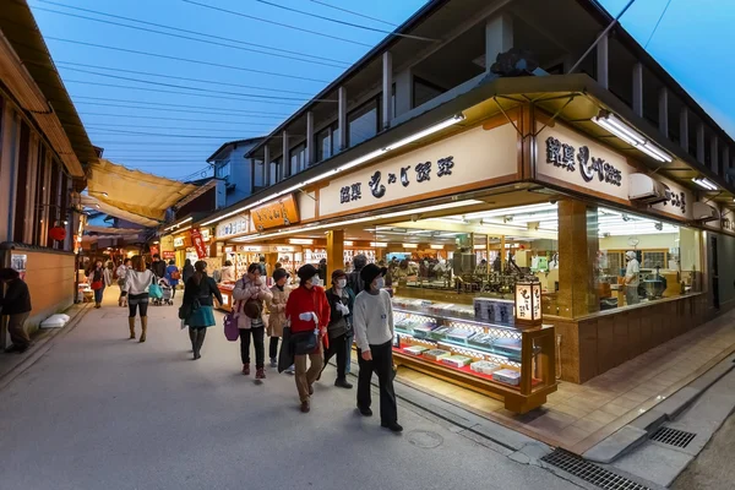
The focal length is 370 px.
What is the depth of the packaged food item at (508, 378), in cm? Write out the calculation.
Opposite edges: (492, 372), (519, 379)
Physical size ≈ 39.4 cm
Size in the image = √((519 - 492)² + (379 - 372)²) = 28 px
Depth = focal length × physical size / size in the image = 370 × 39.4 / 28 = 520.6 cm
